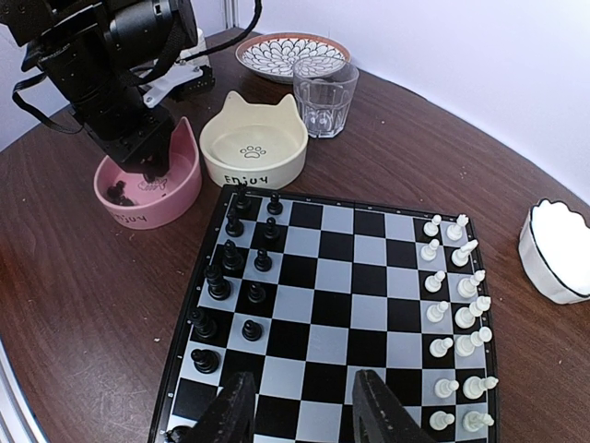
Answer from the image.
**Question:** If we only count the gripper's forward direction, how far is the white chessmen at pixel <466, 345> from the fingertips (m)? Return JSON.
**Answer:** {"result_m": 0.101}

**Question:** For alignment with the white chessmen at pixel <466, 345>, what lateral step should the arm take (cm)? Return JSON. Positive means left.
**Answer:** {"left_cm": -13.9}

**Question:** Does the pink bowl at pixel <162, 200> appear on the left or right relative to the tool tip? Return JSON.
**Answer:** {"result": "left"}

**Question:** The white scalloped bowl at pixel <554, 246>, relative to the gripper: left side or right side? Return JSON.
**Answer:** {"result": "right"}

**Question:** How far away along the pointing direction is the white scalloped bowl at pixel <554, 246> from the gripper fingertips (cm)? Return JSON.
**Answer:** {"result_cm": 20.9}

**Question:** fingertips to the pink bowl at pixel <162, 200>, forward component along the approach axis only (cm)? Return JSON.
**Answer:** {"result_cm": 21.0}

